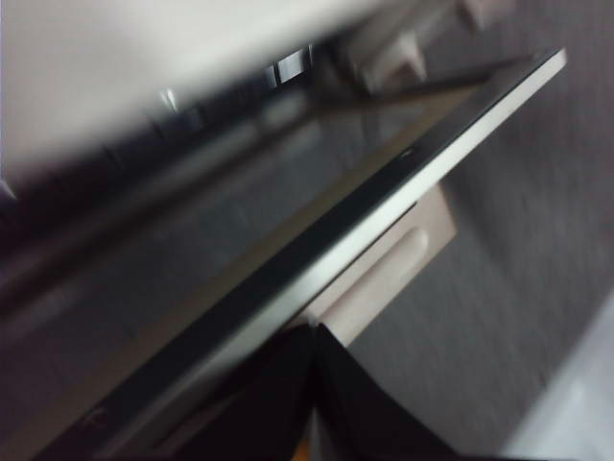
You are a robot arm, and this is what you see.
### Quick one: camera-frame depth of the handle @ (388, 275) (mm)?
The handle @ (388, 275) appears at a camera distance of 152 millimeters.

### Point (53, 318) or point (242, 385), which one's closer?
Checking point (242, 385) against point (53, 318), the one with less depth is point (242, 385).

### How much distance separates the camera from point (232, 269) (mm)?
By my estimate, point (232, 269) is 121 millimeters from the camera.

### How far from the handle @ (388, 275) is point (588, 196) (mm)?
The vector from point (588, 196) to the handle @ (388, 275) has a length of 404 millimeters.

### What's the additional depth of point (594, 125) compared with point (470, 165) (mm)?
Along the viewing axis, point (594, 125) lies beyond point (470, 165) by 65 millimeters.

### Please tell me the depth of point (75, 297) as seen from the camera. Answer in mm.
From where the picture was taken, point (75, 297) is about 264 millimeters away.

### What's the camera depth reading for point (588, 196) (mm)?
Point (588, 196) is at a depth of 458 millimeters.

